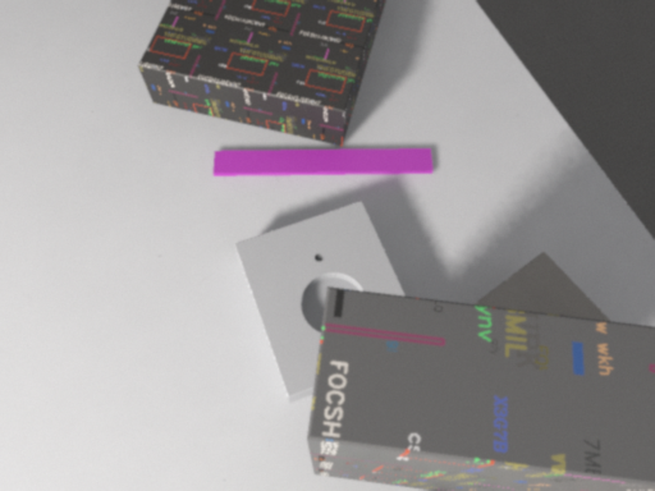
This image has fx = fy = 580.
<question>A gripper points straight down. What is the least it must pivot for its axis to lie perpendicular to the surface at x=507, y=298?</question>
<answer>~0 degrees.</answer>
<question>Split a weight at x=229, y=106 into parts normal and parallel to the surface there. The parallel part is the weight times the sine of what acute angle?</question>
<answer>~90 degrees.</answer>
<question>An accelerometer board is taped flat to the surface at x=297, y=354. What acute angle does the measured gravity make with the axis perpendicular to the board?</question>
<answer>~0 degrees.</answer>
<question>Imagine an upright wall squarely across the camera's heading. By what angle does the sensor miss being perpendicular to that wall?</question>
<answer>~24 degrees.</answer>
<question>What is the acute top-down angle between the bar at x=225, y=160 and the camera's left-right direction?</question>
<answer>~1 degree.</answer>
